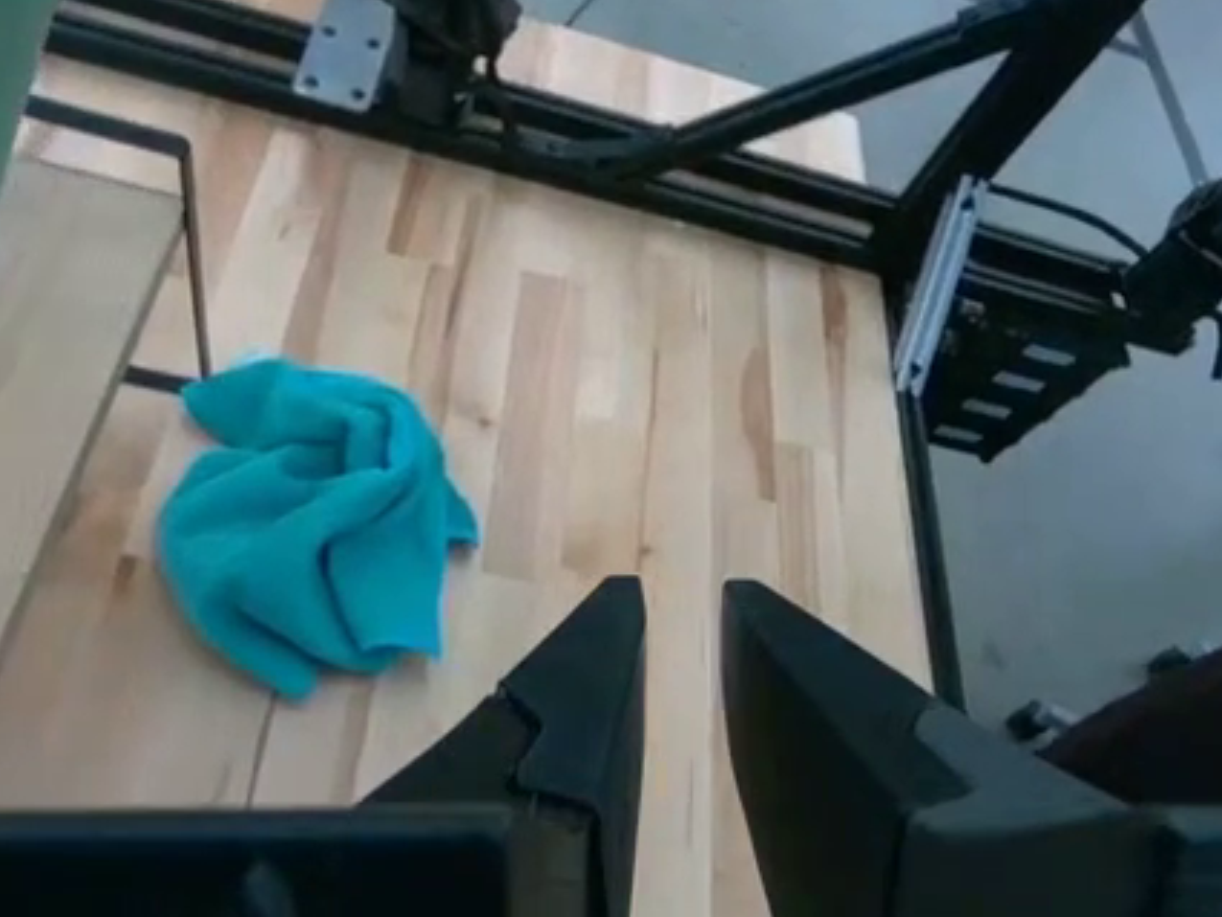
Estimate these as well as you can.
the teal cloth at (314, 518) depth (millimetres):
424
the teal cloth at (314, 518)_width (millimetres):
137
